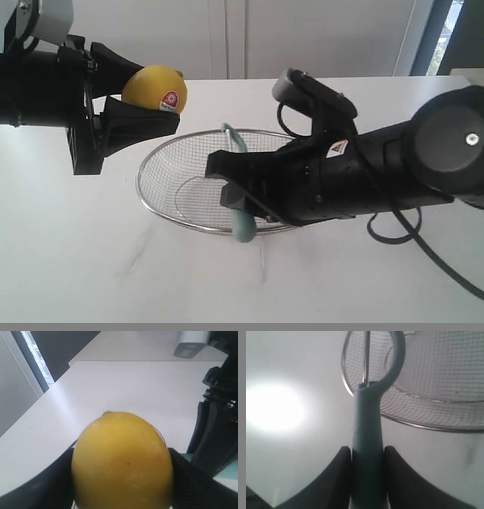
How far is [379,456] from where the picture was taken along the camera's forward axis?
0.103 metres

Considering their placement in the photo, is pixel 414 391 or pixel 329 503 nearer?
pixel 329 503

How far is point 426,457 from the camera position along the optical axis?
25.8cm

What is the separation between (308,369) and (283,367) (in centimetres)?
13.5

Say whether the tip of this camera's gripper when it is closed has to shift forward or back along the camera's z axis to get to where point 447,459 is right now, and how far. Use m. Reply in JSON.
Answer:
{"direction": "forward", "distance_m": 0.123}

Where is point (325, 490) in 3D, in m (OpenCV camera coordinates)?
(-0.015, 0.031, 0.072)

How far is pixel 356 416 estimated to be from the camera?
11.4 centimetres

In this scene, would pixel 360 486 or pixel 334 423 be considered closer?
pixel 360 486

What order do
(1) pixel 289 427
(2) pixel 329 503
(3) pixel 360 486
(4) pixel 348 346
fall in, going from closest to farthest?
(2) pixel 329 503 < (3) pixel 360 486 < (4) pixel 348 346 < (1) pixel 289 427

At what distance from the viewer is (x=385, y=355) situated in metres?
0.326

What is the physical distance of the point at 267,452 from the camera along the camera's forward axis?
516 mm

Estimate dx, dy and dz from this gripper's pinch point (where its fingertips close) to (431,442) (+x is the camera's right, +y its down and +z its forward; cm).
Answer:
(9.2, 0.9, 13.9)

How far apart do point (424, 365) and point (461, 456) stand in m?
0.143

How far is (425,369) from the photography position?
0.284 meters

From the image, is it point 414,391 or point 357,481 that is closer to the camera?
point 357,481

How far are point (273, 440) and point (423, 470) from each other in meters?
0.415

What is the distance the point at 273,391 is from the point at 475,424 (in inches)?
21.18

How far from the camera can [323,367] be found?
17.38 inches

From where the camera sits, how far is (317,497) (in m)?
0.067

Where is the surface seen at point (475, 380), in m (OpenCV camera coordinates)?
(0.144, -0.042, 0.241)

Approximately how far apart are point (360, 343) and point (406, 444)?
18.5cm

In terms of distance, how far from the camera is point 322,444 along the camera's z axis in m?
0.385

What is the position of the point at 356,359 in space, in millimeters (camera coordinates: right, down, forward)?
(-14, -91, 315)

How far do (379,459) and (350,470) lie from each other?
1.9cm

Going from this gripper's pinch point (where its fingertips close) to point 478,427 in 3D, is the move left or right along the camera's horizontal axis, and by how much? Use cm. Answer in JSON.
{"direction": "right", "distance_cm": 10.8}

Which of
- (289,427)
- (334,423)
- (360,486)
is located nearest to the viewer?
(360,486)

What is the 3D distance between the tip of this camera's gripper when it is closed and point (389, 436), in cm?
18.1
